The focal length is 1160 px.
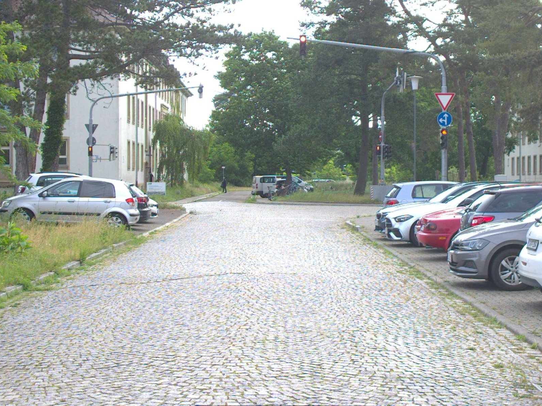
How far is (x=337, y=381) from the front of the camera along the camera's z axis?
29.4ft

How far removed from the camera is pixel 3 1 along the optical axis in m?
51.2

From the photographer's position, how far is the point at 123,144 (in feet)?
233

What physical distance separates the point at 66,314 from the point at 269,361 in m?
4.07

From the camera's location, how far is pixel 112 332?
1147cm

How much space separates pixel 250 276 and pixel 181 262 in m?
3.50

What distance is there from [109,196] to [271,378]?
2290 cm

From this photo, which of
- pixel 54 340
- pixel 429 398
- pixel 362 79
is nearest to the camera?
pixel 429 398

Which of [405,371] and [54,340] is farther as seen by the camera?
[54,340]

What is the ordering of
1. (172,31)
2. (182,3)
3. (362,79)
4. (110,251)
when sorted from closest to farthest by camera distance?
(110,251) → (172,31) → (182,3) → (362,79)

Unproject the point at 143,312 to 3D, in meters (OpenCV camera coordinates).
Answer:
(-1.42, 1.22, 12.98)

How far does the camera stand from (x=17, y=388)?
28.1 feet

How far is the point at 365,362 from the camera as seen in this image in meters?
9.65

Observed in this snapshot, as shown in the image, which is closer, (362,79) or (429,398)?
(429,398)

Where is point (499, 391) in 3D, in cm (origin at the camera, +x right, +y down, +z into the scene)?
(172, 141, 873)

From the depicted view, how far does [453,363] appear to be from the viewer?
9813 mm

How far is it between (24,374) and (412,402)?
3039mm

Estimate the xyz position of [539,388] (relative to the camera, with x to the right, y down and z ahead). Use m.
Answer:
(2.07, 1.43, 8.94)

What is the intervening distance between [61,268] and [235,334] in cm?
823

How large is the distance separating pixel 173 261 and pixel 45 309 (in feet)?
23.5

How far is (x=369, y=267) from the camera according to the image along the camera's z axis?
65.5 feet

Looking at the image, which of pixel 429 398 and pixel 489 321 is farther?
pixel 489 321

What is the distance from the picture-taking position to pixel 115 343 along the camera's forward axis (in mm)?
10685
